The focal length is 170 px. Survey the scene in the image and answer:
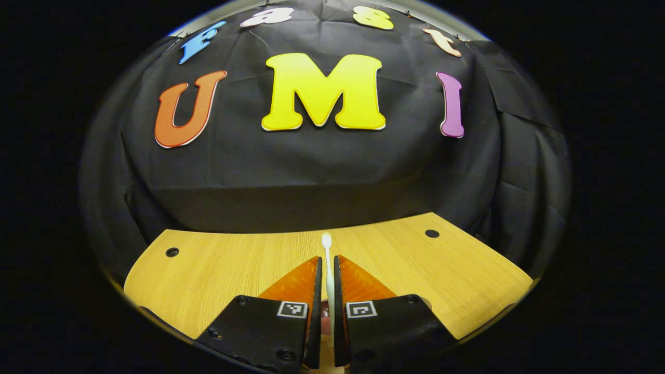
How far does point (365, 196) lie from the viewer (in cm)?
46.7

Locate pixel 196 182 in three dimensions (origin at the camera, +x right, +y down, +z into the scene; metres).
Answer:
(-0.363, -0.026, 0.339)

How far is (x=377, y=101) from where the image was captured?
1.282 ft

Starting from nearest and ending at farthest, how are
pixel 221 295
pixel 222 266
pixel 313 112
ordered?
1. pixel 221 295
2. pixel 222 266
3. pixel 313 112

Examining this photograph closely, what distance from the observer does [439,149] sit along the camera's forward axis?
45.9 cm

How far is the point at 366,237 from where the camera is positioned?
0.428 m

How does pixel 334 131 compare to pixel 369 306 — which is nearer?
pixel 369 306

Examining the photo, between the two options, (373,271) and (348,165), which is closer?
(373,271)

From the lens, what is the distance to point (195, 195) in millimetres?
345

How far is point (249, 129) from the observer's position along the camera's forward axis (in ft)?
1.171

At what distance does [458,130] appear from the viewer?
426mm

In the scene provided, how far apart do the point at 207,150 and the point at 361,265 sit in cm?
49.4

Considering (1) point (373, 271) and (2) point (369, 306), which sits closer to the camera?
(2) point (369, 306)

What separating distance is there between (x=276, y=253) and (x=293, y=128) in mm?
349

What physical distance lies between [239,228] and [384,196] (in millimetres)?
437

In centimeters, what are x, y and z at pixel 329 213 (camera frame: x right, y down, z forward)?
(-0.5, 7.3, 45.7)

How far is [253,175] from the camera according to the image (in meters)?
0.381

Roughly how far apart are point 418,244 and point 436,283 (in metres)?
0.149

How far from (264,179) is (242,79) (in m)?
0.342

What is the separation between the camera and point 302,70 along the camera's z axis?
337 millimetres

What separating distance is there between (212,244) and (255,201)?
0.192 metres

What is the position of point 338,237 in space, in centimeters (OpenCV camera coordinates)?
(1.9, 14.4, 42.9)

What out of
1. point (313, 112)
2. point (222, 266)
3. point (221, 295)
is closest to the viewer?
point (221, 295)
